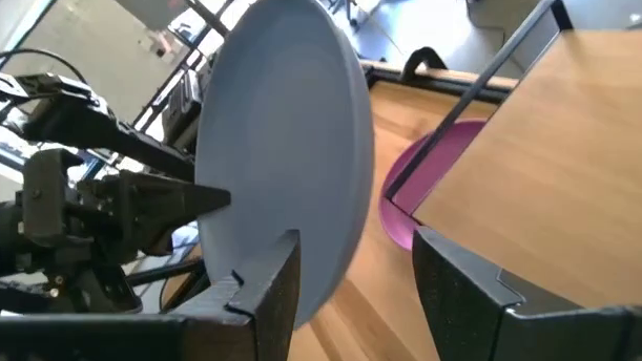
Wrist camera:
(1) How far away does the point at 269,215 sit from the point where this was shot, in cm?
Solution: About 24.3 centimeters
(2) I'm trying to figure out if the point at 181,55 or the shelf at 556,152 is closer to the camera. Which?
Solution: The shelf at 556,152
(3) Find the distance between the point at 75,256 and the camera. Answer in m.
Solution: About 0.228 meters
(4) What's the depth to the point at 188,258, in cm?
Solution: About 77.9 centimeters
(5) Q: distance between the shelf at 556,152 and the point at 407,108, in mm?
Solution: About 397 millimeters
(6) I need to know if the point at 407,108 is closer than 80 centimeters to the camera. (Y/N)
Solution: Y
